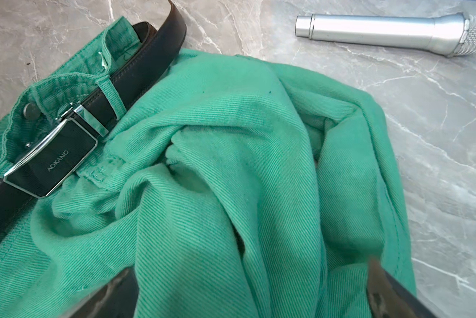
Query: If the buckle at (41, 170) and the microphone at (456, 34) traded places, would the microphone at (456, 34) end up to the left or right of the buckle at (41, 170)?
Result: Left
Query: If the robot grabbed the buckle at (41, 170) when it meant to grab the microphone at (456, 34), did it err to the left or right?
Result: Left
